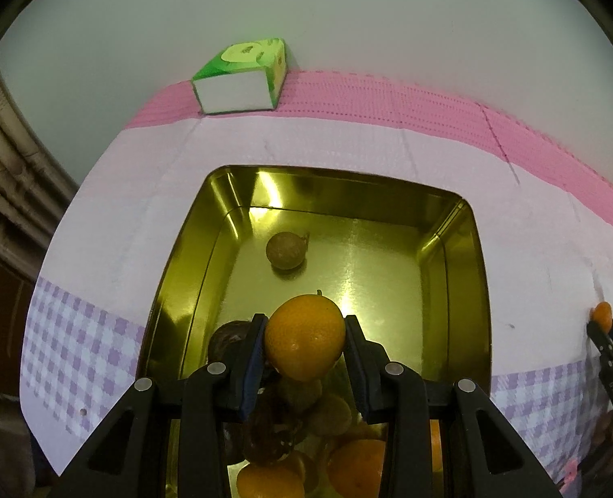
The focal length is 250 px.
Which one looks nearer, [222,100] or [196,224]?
[196,224]

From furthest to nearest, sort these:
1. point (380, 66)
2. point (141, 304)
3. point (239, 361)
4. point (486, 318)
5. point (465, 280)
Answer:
1. point (380, 66)
2. point (141, 304)
3. point (465, 280)
4. point (486, 318)
5. point (239, 361)

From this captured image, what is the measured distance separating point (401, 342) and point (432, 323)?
26 millimetres

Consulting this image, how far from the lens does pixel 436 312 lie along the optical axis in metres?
0.15

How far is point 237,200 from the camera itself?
17.9 cm

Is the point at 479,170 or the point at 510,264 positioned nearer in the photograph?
the point at 510,264

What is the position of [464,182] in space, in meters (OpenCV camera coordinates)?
(0.155, -0.066, 0.203)

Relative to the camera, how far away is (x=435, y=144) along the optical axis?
228 millimetres

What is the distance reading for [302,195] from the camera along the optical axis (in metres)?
0.17

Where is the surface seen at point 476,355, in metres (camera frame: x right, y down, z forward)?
(0.092, 0.056, 0.102)

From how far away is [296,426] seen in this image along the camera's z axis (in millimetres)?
102

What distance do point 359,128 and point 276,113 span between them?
0.10 m

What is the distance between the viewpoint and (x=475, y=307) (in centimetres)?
11.3

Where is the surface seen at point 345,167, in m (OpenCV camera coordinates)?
(0.035, -0.073, 0.212)

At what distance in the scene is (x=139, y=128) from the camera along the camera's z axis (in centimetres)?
27.3

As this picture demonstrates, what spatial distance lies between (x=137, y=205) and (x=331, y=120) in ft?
0.72

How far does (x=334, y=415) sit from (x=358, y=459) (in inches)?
1.14

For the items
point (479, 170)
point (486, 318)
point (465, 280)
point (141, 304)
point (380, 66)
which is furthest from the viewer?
point (380, 66)

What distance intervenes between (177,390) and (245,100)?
28.8 centimetres

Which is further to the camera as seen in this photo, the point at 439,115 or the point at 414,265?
the point at 439,115

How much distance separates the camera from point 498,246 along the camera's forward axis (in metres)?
0.17

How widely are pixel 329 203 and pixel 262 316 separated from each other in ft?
0.31

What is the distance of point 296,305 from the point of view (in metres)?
0.10
